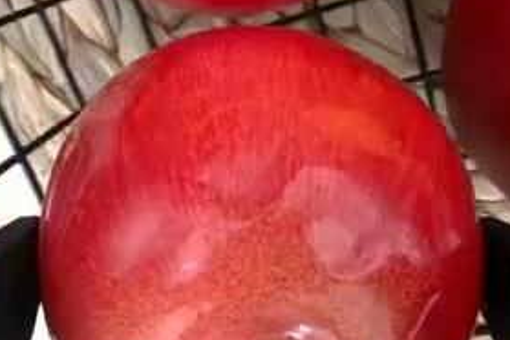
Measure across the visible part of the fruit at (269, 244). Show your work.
Physical span ≈ 6.7 cm
Edge pixels: (41, 244), (479, 244)
Span in the image = 479 − 41 = 438 px
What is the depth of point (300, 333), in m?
0.079
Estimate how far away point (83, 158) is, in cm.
8.9
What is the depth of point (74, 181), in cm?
8.8
